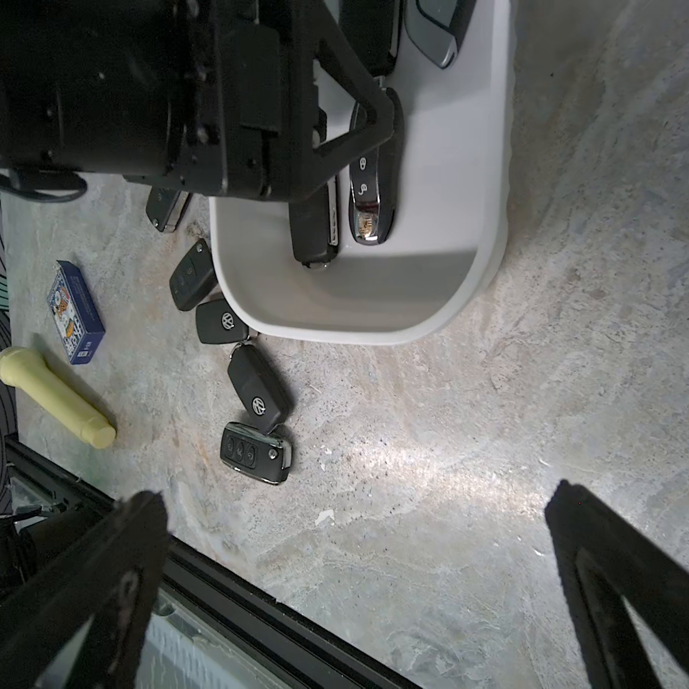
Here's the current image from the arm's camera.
In gripper coordinates, the offset from the fingertips to the car key near <367, 196> is 0.006 m to the right, 0.057 m up and 0.175 m forward.
Measured along the approach axis, the fingertips are short of the white box near <496, 179> by 0.096 m.
Centering the claw on the white box near <496, 179> means moving it 0.053 m to the right and 0.073 m up.
